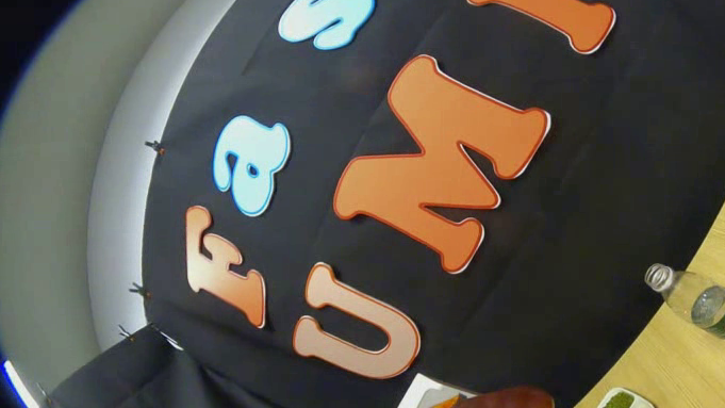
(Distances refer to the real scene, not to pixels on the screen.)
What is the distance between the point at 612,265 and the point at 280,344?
2.703 feet

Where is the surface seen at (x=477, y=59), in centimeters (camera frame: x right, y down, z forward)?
(18.4, -30.7, 54.9)

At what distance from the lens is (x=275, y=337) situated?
0.82m

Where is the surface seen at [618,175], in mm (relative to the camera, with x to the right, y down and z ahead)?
(442, -74, 477)

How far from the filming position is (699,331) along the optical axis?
0.947 feet

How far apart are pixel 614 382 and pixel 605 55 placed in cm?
74.0

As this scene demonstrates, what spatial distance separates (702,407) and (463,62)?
0.76 metres

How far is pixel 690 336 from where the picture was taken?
30.7cm

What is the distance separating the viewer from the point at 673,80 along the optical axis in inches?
15.95

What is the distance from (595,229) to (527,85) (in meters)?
0.33

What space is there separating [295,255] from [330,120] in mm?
327

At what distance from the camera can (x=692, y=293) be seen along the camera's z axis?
215 mm

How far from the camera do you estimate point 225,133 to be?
2.583 feet

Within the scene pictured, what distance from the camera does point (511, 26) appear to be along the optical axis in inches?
20.35

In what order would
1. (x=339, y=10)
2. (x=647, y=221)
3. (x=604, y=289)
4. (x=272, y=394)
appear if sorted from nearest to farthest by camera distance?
1. (x=647, y=221)
2. (x=604, y=289)
3. (x=339, y=10)
4. (x=272, y=394)

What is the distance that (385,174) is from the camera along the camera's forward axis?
630 millimetres

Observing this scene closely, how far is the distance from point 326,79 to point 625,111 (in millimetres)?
582

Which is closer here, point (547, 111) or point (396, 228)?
point (547, 111)

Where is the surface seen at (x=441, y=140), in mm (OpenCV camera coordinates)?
(134, -130, 585)

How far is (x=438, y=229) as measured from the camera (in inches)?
23.99

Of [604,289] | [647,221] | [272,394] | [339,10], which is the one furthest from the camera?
[272,394]

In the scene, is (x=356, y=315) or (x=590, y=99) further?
(x=356, y=315)

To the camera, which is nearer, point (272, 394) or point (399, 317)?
point (399, 317)
